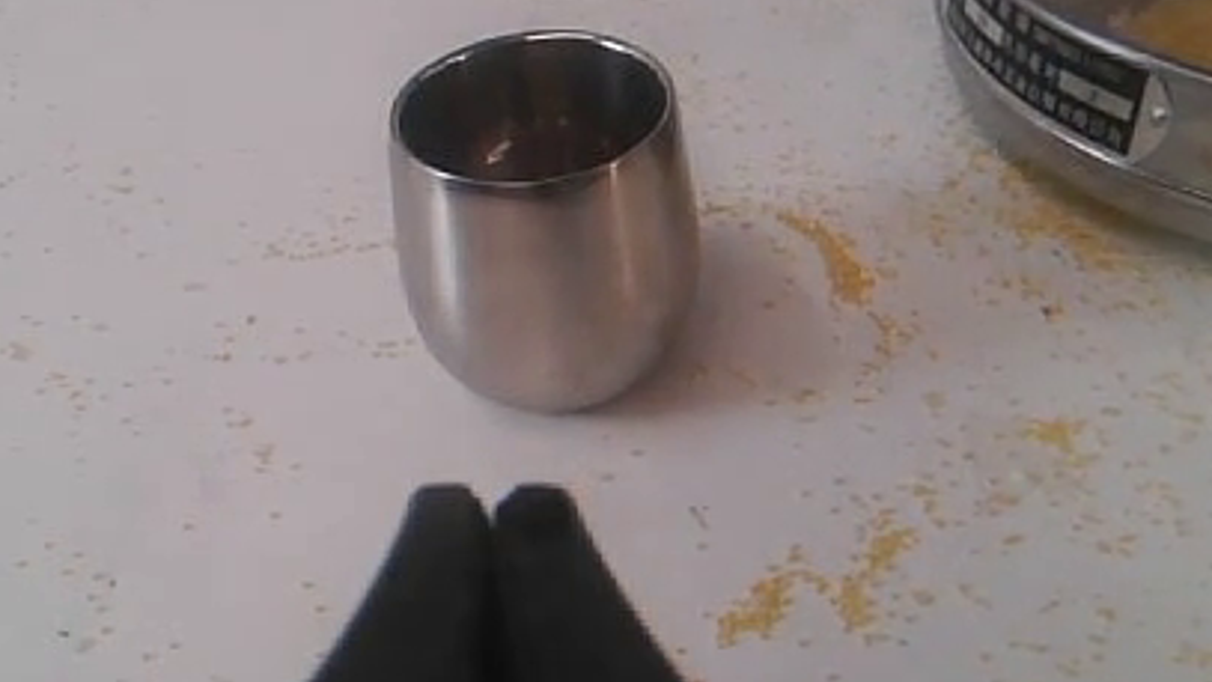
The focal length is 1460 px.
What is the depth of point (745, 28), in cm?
49.7
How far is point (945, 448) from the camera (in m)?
0.331
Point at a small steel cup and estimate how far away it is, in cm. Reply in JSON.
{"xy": [537, 150], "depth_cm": 36.8}
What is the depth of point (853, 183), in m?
0.418
